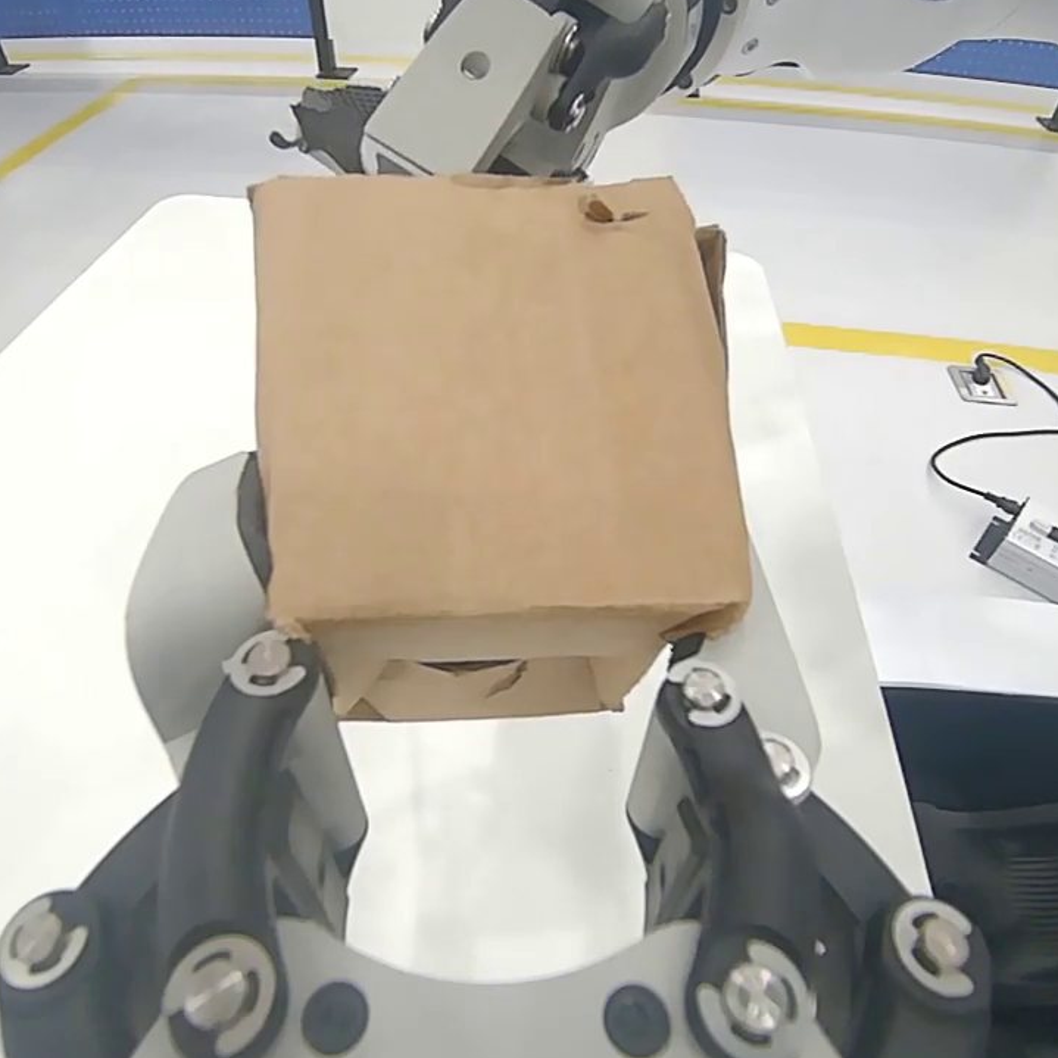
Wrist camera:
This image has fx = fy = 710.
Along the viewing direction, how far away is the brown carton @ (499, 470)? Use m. 0.102 m
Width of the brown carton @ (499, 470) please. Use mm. 70 mm
